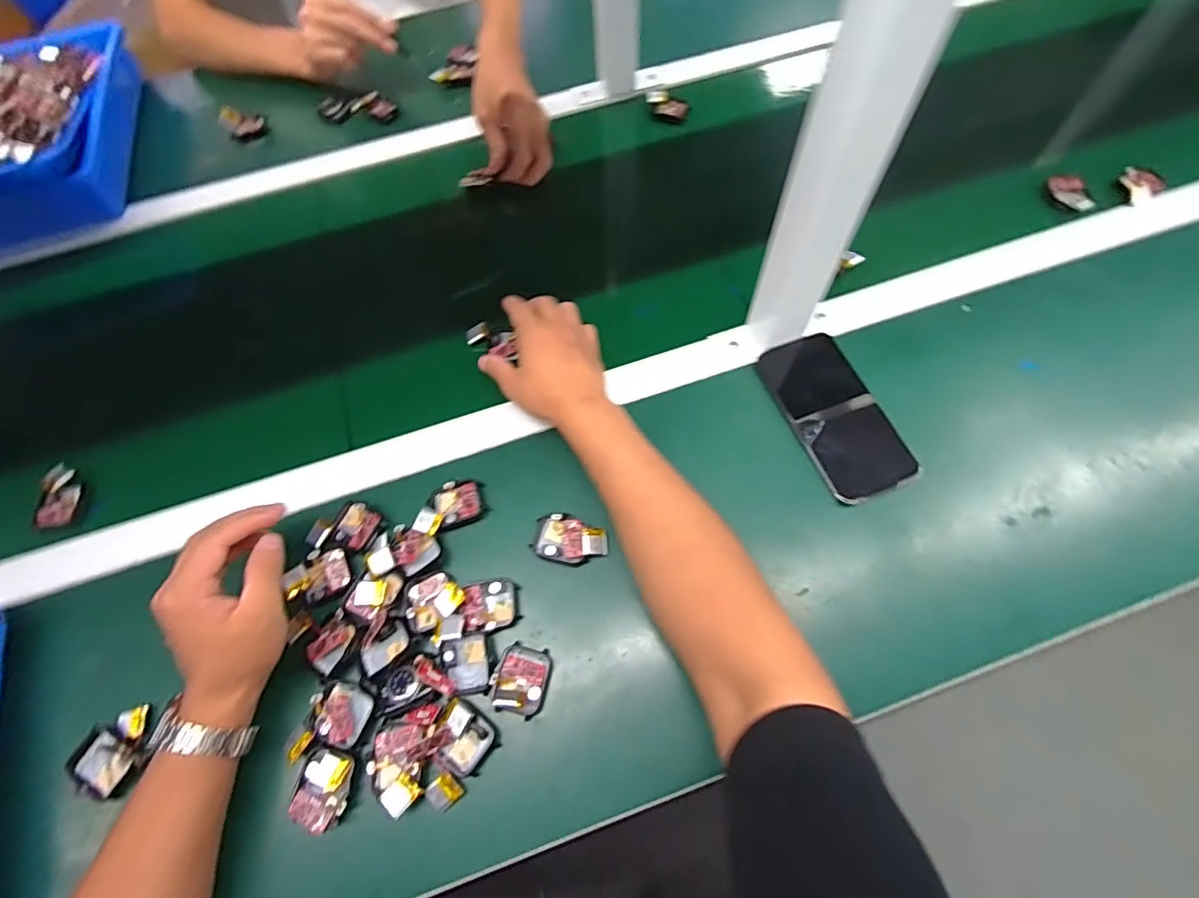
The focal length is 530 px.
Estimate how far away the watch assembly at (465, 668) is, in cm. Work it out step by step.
Edges: (466, 635), (466, 695)
True span ≈ 4.5 cm
Span in the image = 695 - 635 = 60 px
Distance = focal length * true span / span in the image = 530 * 4.5 / 60 = 39.8 cm
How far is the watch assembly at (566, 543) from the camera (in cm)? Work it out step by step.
Edges: (532, 545), (608, 545)
True span ≈ 6.2 cm
Span in the image = 608 - 532 = 76 px
Distance = focal length * true span / span in the image = 530 * 6.2 / 76 = 43.2 cm
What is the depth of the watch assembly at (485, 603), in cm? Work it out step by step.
Edges: (459, 608), (518, 608)
True span ≈ 4.6 cm
Span in the image = 518 - 459 = 59 px
Distance = focal length * true span / span in the image = 530 * 4.6 / 59 = 41.3 cm
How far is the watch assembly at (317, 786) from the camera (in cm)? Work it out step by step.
Edges: (339, 751), (308, 833)
True span ≈ 6.0 cm
Span in the image = sqrt((339 - 308)^2 + (833 - 751)^2) = 88 px
Distance = focal length * true span / span in the image = 530 * 6.0 / 88 = 36.1 cm
